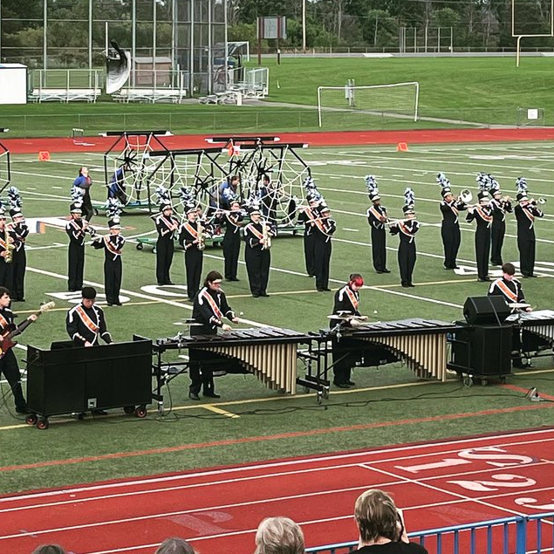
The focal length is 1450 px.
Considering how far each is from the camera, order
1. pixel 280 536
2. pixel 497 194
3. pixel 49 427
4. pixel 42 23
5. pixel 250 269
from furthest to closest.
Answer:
pixel 42 23 > pixel 497 194 > pixel 250 269 > pixel 49 427 > pixel 280 536

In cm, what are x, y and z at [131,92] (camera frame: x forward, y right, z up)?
(7484, -756, 954)

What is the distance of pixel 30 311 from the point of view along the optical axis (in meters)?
23.4

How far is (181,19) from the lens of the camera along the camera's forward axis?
76875 millimetres

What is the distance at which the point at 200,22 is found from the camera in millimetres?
78089

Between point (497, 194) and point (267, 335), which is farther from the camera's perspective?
point (497, 194)

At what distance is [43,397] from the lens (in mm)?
16003

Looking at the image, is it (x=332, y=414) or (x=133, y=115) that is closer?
(x=332, y=414)

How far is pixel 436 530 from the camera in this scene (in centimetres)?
835

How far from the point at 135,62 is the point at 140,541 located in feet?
214

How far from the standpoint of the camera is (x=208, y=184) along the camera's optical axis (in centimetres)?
3571

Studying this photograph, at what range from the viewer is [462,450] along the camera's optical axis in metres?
15.4

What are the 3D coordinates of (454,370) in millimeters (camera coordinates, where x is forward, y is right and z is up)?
(19077, 2313, -1210)

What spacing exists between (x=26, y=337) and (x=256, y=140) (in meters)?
14.5

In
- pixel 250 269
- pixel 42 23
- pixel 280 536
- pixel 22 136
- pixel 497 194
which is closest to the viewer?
pixel 280 536

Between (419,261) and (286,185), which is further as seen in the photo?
(286,185)

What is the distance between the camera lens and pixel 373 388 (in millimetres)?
18539

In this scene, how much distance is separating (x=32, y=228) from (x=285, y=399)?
55.6 feet

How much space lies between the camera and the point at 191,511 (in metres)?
13.0

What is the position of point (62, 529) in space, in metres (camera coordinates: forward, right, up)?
(12.46, -1.83, -2.15)

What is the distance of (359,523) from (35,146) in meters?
52.5

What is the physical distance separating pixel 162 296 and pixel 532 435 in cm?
1041

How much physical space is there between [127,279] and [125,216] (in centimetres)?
942
